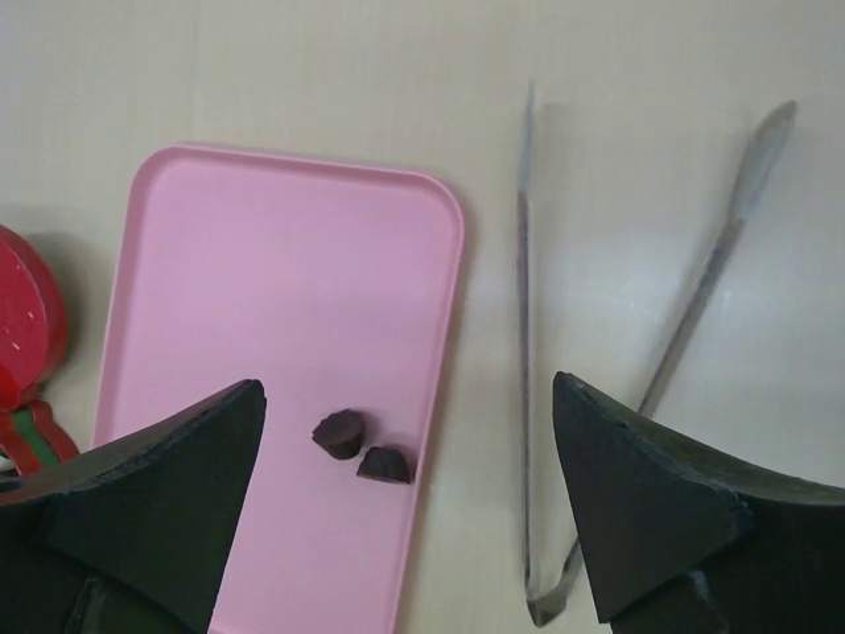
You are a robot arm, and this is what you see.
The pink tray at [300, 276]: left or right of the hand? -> left
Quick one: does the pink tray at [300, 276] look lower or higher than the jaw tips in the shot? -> higher
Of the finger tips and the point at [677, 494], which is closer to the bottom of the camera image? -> the point at [677, 494]
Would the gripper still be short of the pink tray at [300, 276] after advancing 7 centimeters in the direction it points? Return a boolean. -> true
